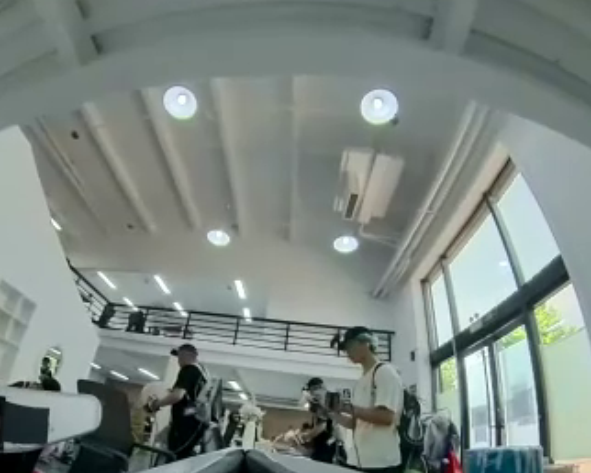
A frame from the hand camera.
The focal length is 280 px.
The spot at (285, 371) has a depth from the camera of 5.30 m.
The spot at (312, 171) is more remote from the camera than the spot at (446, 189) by 1.50 m.
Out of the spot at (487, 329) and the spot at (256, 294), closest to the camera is the spot at (487, 329).
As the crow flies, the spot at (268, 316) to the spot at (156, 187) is 4.07 m.
